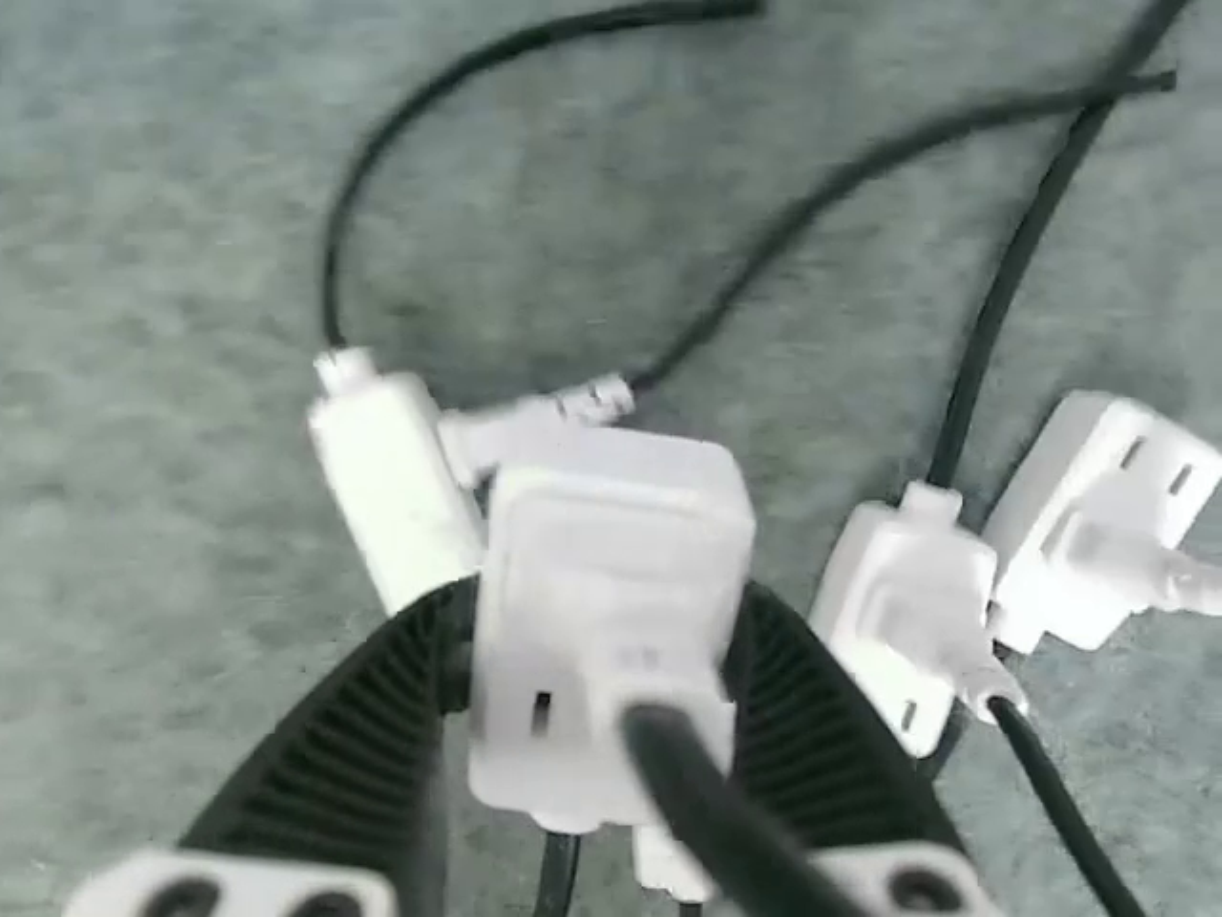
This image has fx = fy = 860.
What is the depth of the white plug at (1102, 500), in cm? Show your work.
Actual span ≈ 5.3 cm
Edges: (1102, 394), (1102, 642)
Span in the image = 642 - 394 = 248 px
Depth = focal length × actual span / span in the image = 860 × 5.3 / 248 = 18.4 cm
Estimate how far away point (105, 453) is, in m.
0.188
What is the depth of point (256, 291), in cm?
18.3
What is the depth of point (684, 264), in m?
0.185
